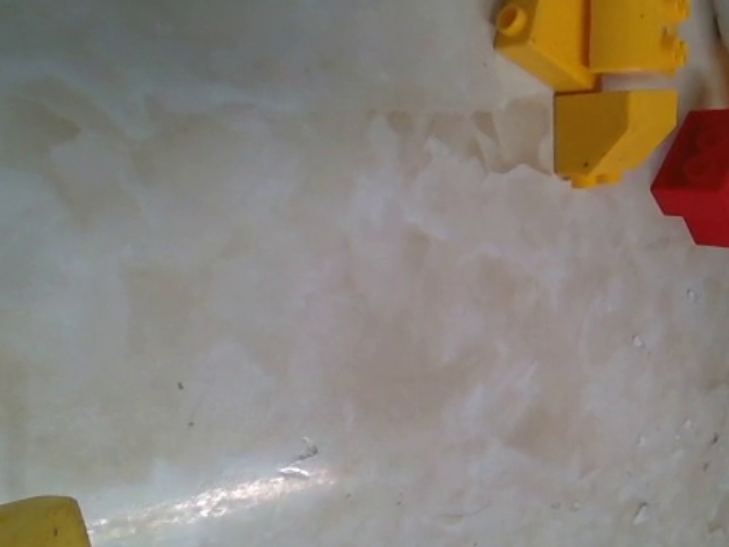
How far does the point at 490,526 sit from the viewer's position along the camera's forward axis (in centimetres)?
24.6

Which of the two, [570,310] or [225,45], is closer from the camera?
[225,45]

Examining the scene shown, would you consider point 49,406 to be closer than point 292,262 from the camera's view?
Yes

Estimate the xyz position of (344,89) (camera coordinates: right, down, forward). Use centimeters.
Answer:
(-0.5, -5.1, 18.3)

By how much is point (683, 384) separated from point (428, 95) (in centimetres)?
22.6

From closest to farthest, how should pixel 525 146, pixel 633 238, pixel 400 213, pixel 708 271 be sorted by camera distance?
pixel 400 213 < pixel 525 146 < pixel 633 238 < pixel 708 271

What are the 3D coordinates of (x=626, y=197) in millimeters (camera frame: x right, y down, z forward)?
(113, -33, 273)

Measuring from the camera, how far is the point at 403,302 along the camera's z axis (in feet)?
0.674

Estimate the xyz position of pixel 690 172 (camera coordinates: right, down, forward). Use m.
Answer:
(0.143, -0.044, 0.275)

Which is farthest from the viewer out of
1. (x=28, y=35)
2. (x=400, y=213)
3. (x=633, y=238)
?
(x=633, y=238)

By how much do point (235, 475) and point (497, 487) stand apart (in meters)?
0.114

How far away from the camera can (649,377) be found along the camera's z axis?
0.305 m

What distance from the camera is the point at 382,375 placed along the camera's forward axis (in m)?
0.204

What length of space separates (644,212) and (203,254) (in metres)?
0.206

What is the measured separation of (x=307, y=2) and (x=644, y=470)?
273 mm

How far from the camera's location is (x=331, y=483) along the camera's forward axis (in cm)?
19.7

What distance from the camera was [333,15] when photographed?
17.8 centimetres

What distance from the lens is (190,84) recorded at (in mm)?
157

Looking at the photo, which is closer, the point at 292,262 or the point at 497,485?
the point at 292,262

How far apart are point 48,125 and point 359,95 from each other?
8.2 cm

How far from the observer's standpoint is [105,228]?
14.9cm

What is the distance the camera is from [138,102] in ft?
0.494

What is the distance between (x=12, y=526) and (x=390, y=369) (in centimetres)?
13.5
